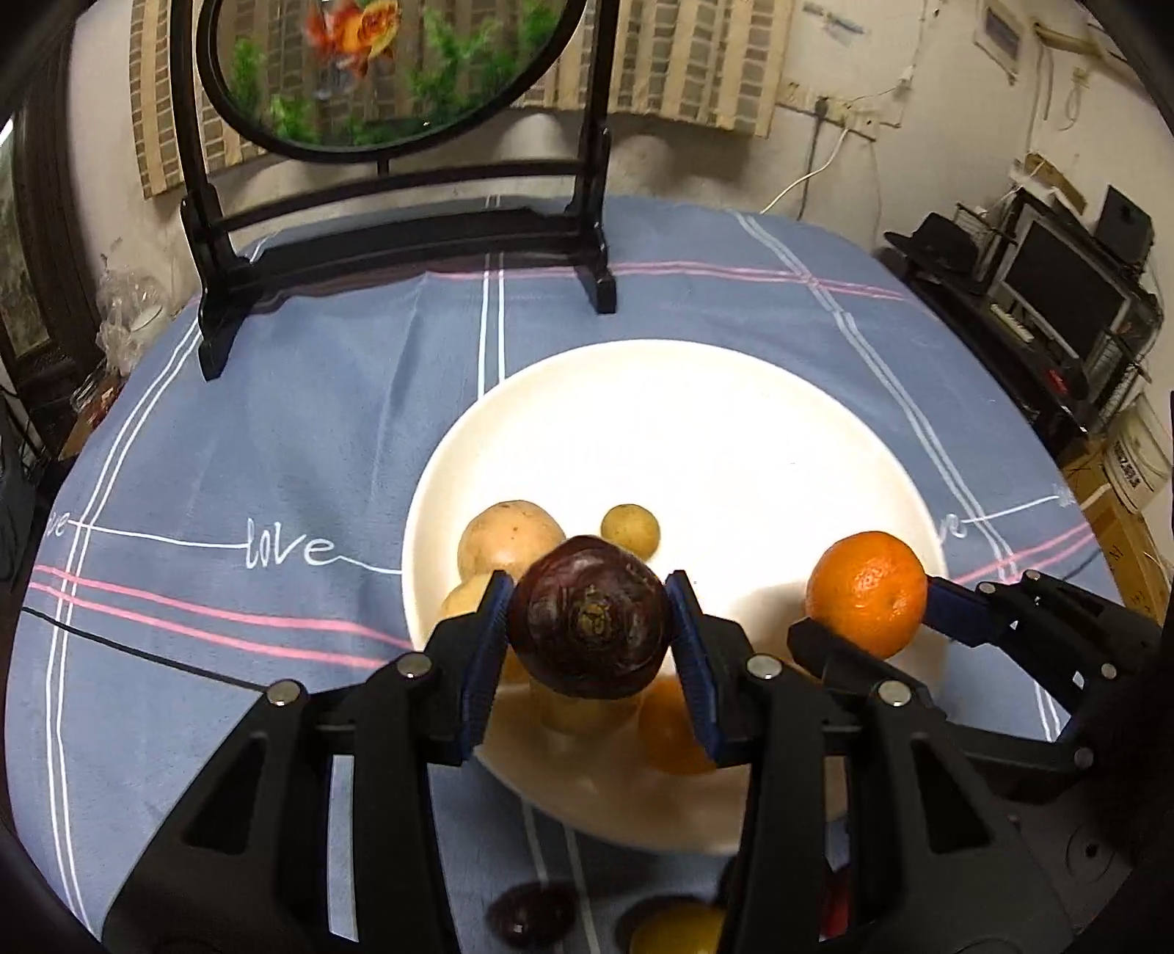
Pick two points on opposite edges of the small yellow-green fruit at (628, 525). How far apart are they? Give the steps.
True size ≈ 2.5 cm
Edges: (606, 513), (659, 543)
Size in the image = √((659 − 606)² + (543 − 513)²) = 61 px
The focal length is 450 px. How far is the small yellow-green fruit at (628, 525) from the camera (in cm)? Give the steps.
Depth = focal length × true size ÷ size in the image = 450 × 2.5 ÷ 61 = 18.4 cm
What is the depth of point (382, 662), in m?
0.150
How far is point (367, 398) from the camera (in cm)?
25.1
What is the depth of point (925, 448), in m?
0.262
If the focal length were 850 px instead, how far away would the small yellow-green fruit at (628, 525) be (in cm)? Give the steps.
Depth = focal length × true size ÷ size in the image = 850 × 2.5 ÷ 61 = 34.8 cm
